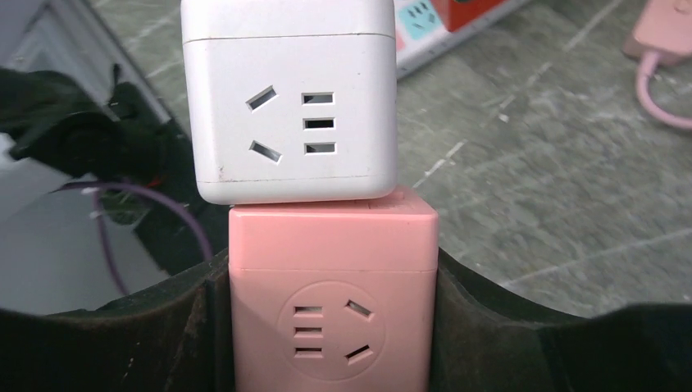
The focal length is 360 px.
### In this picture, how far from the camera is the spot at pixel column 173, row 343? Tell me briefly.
Its depth is about 7 cm.

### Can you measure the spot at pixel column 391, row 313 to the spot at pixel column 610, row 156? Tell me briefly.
~30 cm

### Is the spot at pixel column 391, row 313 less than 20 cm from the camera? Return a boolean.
True

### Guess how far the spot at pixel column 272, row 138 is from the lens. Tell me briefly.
Approximately 9 cm.

